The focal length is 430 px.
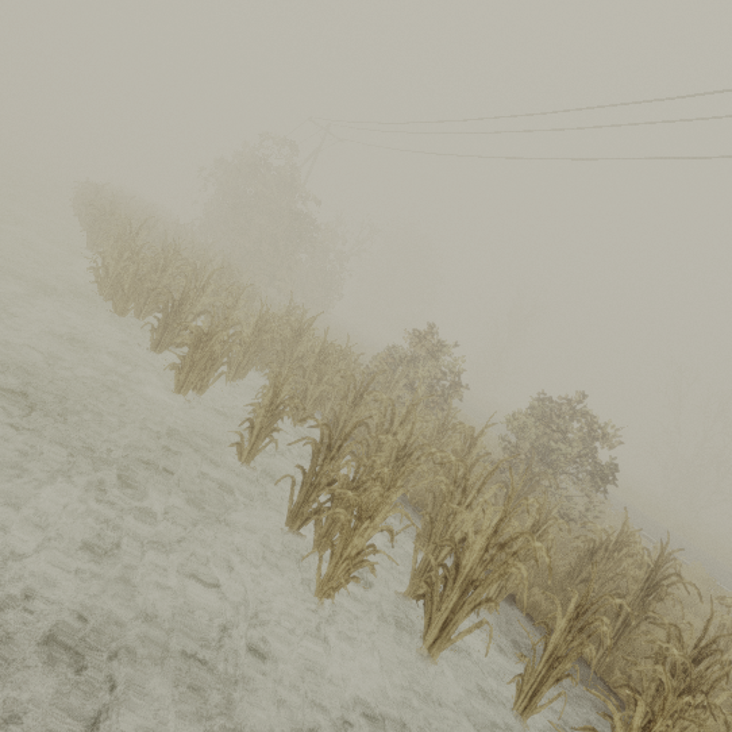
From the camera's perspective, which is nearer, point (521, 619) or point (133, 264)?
point (521, 619)

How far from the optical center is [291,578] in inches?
166

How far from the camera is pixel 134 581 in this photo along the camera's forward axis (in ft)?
10.8

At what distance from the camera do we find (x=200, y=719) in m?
2.63

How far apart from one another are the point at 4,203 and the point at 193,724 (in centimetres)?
1792

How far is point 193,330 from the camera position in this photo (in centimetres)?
626

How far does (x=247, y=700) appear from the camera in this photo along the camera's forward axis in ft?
9.47

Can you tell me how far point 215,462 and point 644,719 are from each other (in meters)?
5.03

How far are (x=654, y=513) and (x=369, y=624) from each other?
80.0 feet

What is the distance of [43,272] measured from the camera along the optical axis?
949cm

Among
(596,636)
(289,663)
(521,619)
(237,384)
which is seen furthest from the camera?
(237,384)

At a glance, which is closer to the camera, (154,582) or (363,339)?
(154,582)

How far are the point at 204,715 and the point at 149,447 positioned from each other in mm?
3123

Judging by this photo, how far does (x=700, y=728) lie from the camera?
334 cm

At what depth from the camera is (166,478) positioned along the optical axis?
15.4ft

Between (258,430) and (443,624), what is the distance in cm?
302

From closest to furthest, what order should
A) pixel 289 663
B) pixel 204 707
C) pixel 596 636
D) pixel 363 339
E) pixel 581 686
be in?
pixel 204 707
pixel 289 663
pixel 581 686
pixel 596 636
pixel 363 339

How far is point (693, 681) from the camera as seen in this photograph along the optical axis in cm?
360

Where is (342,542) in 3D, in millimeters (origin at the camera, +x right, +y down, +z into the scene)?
(-212, 1553, 3836)

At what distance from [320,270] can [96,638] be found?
25.0 m

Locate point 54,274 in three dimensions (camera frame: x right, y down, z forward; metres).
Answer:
(-7.05, -2.07, 9.70)

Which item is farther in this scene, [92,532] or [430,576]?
[430,576]

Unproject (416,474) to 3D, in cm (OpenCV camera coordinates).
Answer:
(89, 191, 764)
